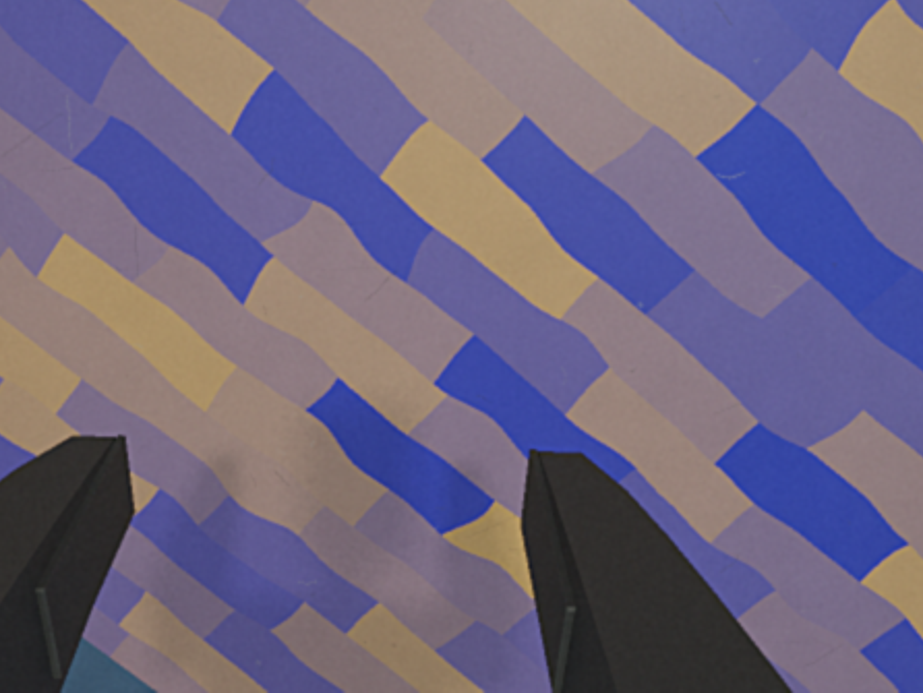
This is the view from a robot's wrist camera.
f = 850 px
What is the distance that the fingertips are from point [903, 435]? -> 24.0 cm
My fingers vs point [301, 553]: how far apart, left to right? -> 2.7 cm left
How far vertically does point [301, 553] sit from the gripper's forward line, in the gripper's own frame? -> 14.7 cm down
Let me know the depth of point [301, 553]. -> 34.8 cm
